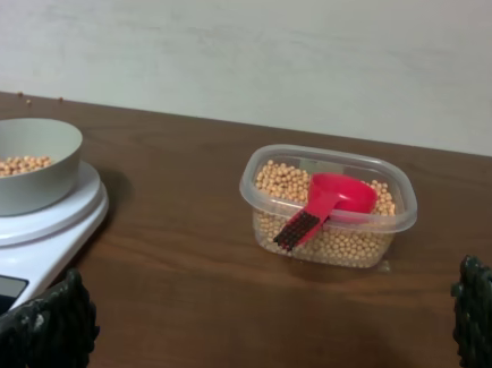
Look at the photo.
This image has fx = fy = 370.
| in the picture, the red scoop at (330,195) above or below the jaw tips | above |
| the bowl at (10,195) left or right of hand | left |
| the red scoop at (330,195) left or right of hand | right |
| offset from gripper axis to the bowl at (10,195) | left 21 centimetres, down 7 centimetres |
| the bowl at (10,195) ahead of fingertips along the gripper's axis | 19 centimetres |
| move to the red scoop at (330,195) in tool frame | right 5 centimetres, down 8 centimetres, forward 21 centimetres |
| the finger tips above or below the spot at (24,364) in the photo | above |
